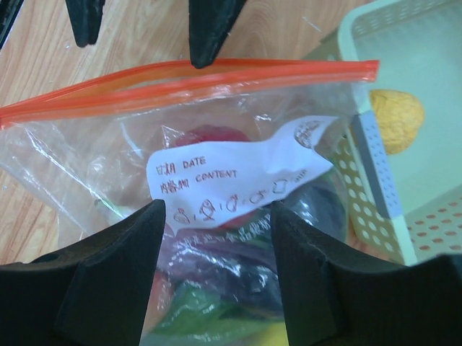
> How much left-right adjustment before the fingers are lined up with the red fruit at pixel (206, 132) (mm)?
left: 7
> How far am I from the white label at pixel (211, 183), measured at the fingertips (mm)? Just the number.
19
> What is the separation between the fingertips and the bag at pixel (227, 138) (mm)? Just the number.
42
> Along the approach vector, what's the offset from the TCP to the red fruit at pixel (206, 132) (mm)? Just the number.
40
